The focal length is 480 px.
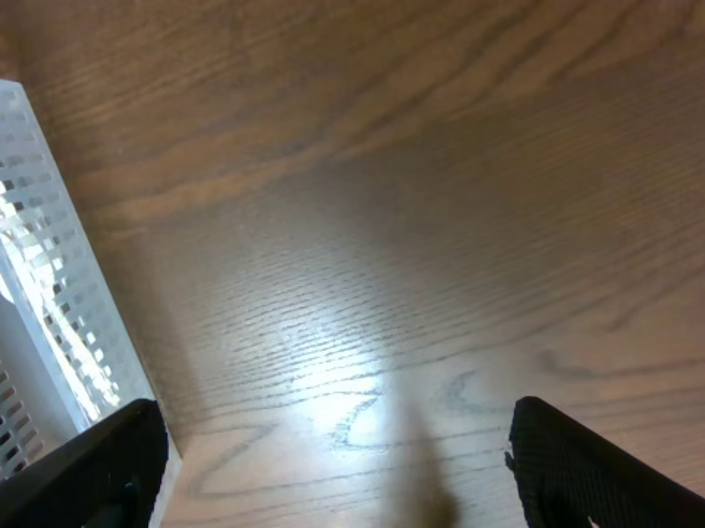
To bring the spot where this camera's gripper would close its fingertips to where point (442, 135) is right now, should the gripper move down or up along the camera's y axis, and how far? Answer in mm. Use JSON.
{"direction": "up", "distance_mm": 117}

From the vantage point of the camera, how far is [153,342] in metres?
0.36

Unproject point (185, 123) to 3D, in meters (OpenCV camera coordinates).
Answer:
(-0.111, -0.093, 0.310)

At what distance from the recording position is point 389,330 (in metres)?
0.35

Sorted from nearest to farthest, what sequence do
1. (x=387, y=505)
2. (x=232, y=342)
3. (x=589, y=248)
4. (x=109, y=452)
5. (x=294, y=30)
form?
1. (x=109, y=452)
2. (x=294, y=30)
3. (x=589, y=248)
4. (x=232, y=342)
5. (x=387, y=505)

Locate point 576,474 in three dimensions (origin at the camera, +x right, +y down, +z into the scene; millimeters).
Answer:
(33, 32, 73)

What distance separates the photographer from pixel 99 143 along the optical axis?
1.031 ft

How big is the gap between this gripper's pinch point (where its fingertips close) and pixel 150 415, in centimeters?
3.4

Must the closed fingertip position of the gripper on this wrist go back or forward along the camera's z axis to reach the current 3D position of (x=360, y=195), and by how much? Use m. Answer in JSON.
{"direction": "forward", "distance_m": 0.228}

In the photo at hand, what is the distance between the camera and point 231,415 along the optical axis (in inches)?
15.02

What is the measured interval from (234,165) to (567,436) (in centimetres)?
28.3

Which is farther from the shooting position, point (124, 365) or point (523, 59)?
point (124, 365)

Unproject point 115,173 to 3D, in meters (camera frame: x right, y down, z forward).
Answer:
(-0.165, -0.063, 0.321)

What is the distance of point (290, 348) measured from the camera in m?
0.36

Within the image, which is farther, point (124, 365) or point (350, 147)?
point (124, 365)

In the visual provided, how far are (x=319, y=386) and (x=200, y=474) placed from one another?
138 mm

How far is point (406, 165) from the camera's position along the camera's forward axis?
0.32 metres

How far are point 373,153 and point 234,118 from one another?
0.309 feet

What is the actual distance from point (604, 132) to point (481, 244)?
0.336ft

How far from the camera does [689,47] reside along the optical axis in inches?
11.48

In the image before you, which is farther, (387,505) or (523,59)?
(387,505)

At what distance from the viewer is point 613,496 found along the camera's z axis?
0.06 meters

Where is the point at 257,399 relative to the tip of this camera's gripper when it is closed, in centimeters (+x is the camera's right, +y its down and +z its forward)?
(-7.1, 7.4, 28.1)

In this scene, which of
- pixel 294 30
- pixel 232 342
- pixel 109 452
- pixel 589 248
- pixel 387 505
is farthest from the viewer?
pixel 387 505

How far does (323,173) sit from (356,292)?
88mm

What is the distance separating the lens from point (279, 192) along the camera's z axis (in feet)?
1.06

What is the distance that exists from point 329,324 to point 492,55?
0.689 feet
